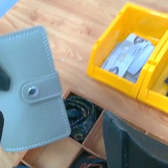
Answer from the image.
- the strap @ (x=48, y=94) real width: 21 millimetres
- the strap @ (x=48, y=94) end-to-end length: 37 millimetres
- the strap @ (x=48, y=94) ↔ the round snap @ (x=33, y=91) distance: 14 millimetres
